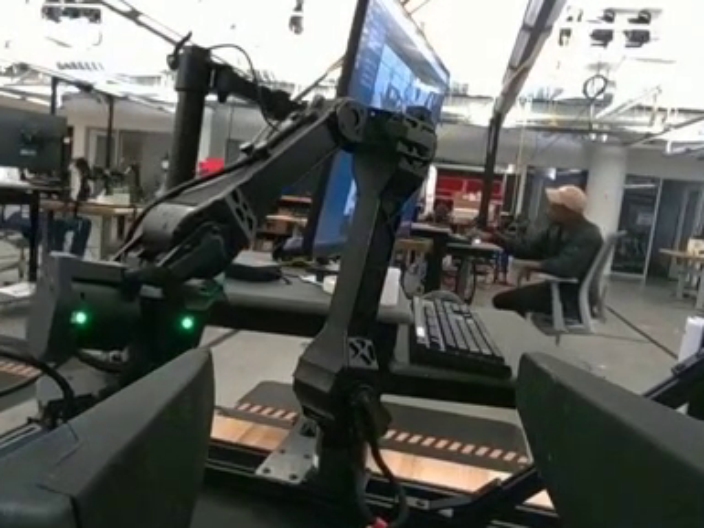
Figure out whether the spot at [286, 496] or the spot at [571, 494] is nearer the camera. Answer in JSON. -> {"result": "spot at [571, 494]"}
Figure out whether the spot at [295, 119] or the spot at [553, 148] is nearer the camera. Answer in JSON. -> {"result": "spot at [295, 119]"}
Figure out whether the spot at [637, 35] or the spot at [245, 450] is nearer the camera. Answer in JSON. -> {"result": "spot at [245, 450]"}
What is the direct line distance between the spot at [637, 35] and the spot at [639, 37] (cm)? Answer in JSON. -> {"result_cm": 2.1}
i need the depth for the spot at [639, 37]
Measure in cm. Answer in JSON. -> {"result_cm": 482.7}
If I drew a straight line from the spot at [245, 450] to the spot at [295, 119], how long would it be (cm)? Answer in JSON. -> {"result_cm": 38.4}
